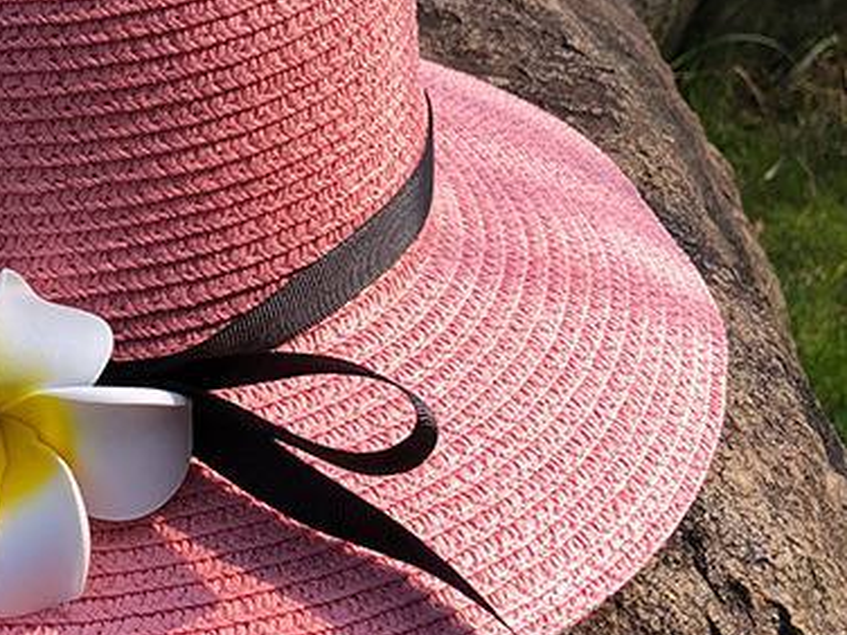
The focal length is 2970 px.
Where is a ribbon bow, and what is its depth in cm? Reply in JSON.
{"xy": [41, 440], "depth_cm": 63.9}
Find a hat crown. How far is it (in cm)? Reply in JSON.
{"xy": [14, 12], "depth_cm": 63.3}
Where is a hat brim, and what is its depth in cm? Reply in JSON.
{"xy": [170, 595], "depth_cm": 64.9}
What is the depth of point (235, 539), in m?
0.660
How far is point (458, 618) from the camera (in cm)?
65.6
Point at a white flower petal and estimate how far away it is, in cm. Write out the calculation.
Position in the image: (28, 537)
Edges: (14, 615), (43, 446)
Apparent span = sqrt((43 - 14)^2 + (615 - 446)^2) = 171 px
Real span ≈ 3.7 cm
Depth = focal length * real span / apparent span = 2970 * 3.7 / 171 = 64.3 cm
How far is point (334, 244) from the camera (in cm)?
68.9
